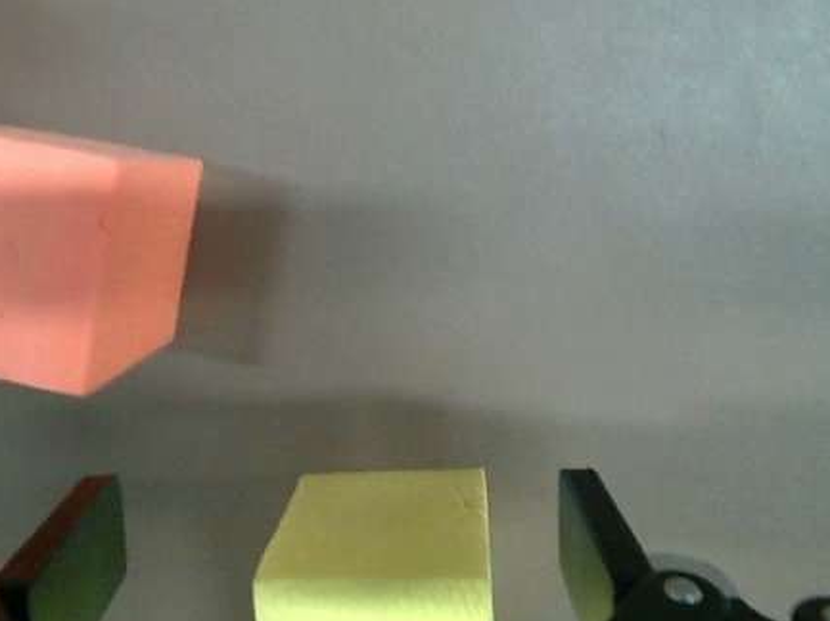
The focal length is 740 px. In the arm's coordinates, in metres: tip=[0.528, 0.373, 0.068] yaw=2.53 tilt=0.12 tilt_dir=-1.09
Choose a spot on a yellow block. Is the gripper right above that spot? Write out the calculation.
Yellow block: pixel (378, 566)
Spot straight below the gripper: (379, 387)
Gap right in the picture ≈ 0.006 m
Gap up in the picture ≈ -0.025 m
Picture right, in the arm's axes = (cos(yaw), sin(yaw)) = (cos(2.53), sin(2.53)) = (-0.819, 0.574)
Picture up, in the arm's axes = (-sin(yaw), cos(yaw)) = (-0.574, -0.819)
Move = gap right * picture right + gap up * picture up = 0.006 * (-0.819, 0.574) + (-0.025) * (-0.574, -0.819) = (0.009, 0.024) m
New position = tip + move = (0.528, 0.373) + (0.009, 0.024) = (0.537, 0.397) m
Length of the move = sqrt(0.009^2 + 0.024^2) = 0.026 m
Lined up (within 0.02 m)? 0.026 >= 0.02, so no
